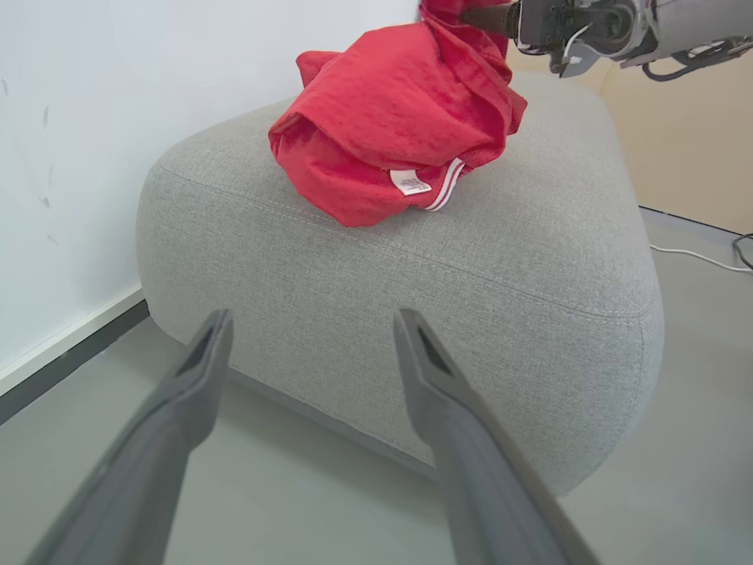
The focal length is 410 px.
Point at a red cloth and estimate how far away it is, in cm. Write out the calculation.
Pixel: (400, 117)
Edge pixels: (288, 174), (504, 61)
Apparent span = √((504 - 288)² + (174 - 61)²) = 244 px
True span ≈ 20.0 cm
Distance from the camera = focal length · true span / apparent span = 410 · 20.0 / 244 = 33.6 cm
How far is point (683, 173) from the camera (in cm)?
114.4
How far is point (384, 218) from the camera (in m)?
0.34
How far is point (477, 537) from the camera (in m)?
0.07
